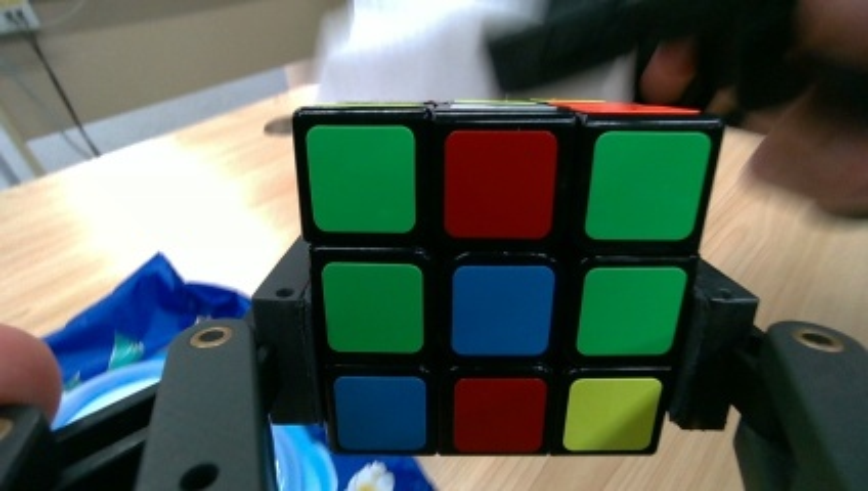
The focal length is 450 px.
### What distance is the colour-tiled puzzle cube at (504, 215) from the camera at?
6.5 centimetres

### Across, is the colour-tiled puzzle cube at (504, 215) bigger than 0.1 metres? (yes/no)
No

